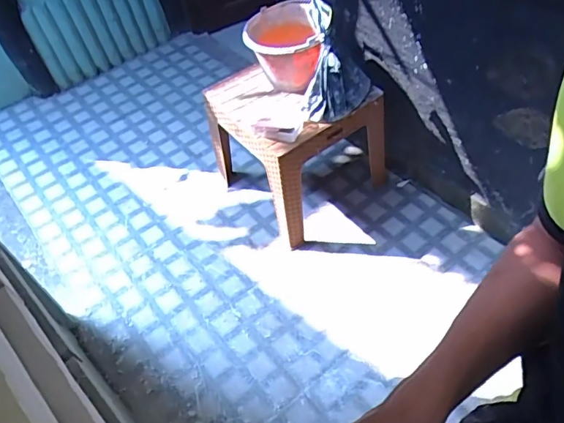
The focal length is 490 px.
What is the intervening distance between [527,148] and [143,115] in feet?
5.117

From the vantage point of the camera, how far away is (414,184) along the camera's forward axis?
6.113 feet

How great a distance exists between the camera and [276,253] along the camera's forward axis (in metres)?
1.798

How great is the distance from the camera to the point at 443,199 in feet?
6.045

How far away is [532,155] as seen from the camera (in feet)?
4.627

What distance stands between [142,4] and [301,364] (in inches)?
63.41

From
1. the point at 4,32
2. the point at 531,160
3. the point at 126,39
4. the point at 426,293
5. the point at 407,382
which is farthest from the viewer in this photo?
the point at 126,39

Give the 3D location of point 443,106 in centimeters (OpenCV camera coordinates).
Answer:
(51.9, -33.6, 155.0)

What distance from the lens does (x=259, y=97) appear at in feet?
5.304

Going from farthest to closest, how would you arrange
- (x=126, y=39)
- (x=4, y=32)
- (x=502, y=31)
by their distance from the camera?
(x=126, y=39), (x=4, y=32), (x=502, y=31)

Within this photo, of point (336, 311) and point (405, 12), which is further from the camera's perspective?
point (336, 311)

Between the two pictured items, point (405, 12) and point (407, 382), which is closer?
point (407, 382)

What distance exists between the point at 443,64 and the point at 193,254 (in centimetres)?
105.8

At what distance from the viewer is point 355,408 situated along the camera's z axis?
1.402m

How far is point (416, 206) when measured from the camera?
1851 mm

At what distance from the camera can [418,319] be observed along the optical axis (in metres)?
1.568

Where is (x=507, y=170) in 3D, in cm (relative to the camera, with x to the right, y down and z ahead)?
(71.8, -13.1, 153.0)

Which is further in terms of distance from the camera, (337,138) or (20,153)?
(20,153)

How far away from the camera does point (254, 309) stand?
5.415ft

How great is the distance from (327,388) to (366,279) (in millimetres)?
402

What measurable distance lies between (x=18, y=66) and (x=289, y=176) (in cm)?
132.9

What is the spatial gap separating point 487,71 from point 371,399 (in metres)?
0.992

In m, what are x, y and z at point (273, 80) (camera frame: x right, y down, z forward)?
(-0.025, -0.424, 1.599)
